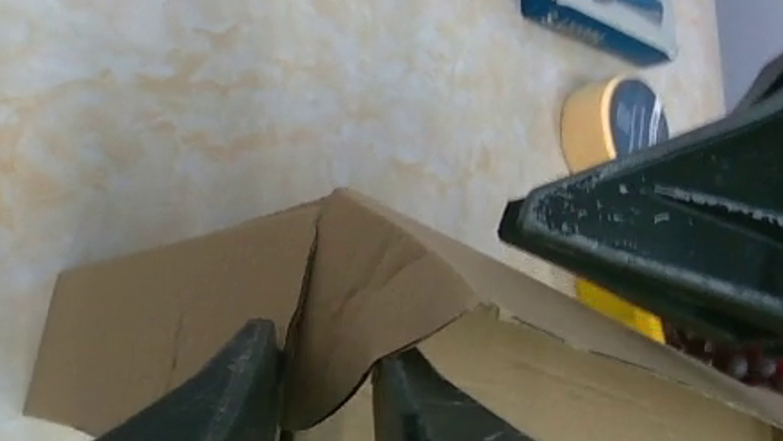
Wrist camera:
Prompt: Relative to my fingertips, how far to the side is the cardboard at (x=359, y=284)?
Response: right: 0.008 m

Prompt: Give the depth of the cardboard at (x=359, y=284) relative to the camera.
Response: 0.143 m

